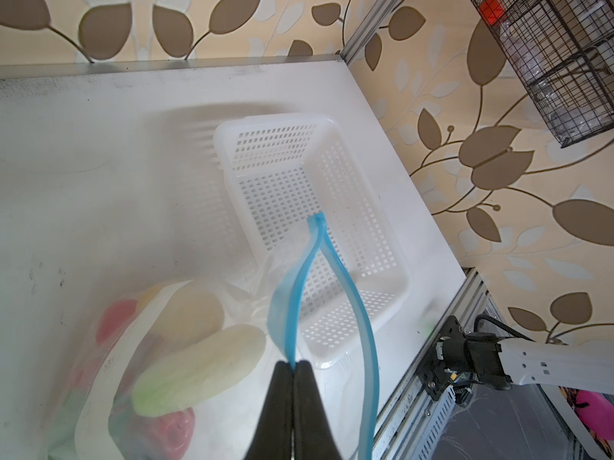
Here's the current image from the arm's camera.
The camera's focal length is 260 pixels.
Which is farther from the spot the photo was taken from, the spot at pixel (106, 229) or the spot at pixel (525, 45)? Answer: spot at pixel (525, 45)
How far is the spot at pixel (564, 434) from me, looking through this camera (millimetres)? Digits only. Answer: 749
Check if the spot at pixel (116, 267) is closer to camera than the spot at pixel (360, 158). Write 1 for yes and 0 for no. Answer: 1
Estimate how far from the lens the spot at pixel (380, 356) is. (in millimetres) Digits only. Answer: 510
